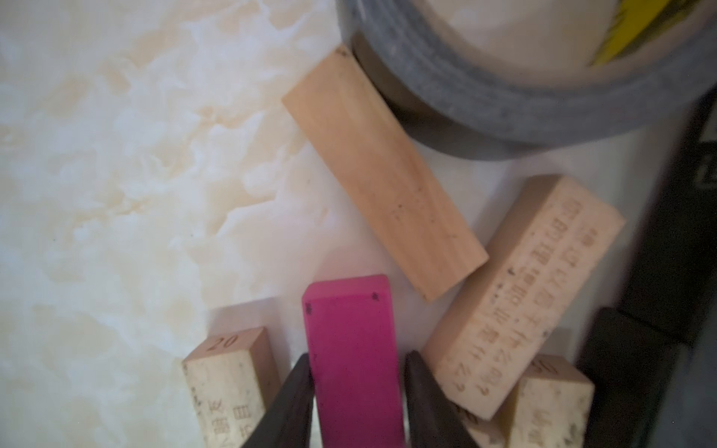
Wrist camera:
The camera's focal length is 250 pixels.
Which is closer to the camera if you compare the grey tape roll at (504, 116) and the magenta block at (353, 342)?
The grey tape roll.
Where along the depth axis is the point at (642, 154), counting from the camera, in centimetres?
Estimated at 8.6 cm.
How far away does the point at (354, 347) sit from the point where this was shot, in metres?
The camera is 0.081 m from the point at (354, 347).
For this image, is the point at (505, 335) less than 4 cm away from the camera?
No
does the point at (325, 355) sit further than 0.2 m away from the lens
No
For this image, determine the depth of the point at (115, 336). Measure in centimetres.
9.9 cm, roughly.
